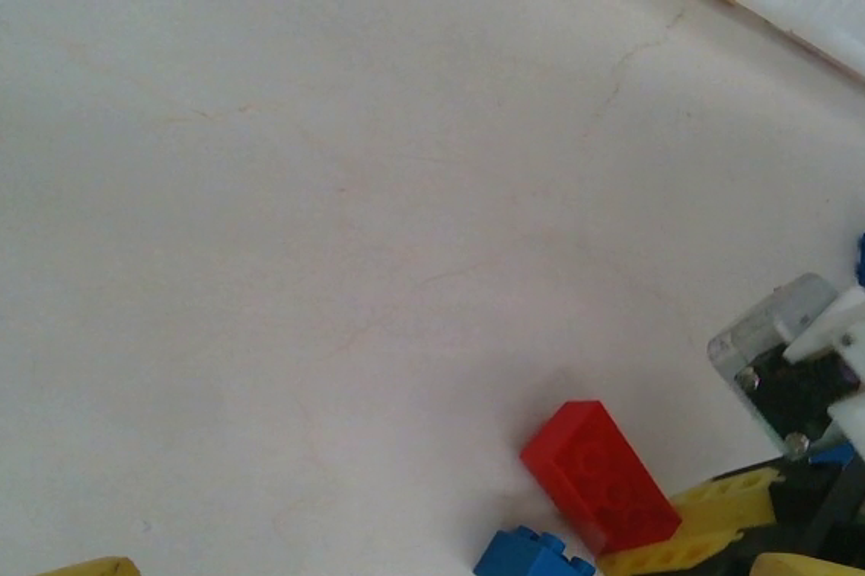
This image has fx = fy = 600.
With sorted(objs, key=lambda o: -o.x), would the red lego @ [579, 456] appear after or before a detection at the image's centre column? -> before
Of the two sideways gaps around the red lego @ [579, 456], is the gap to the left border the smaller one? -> no
